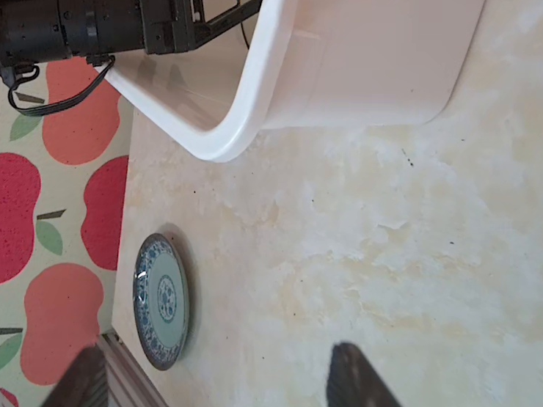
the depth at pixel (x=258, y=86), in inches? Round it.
About 8 inches.
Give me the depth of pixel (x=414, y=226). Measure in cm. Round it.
37 centimetres.
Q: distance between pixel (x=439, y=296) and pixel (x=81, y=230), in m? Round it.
roughly 0.63 metres
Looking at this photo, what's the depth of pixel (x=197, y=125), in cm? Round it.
Its depth is about 25 centimetres.
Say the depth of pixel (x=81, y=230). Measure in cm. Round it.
I'd say 82 centimetres.
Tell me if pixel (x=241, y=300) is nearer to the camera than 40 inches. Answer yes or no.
Yes
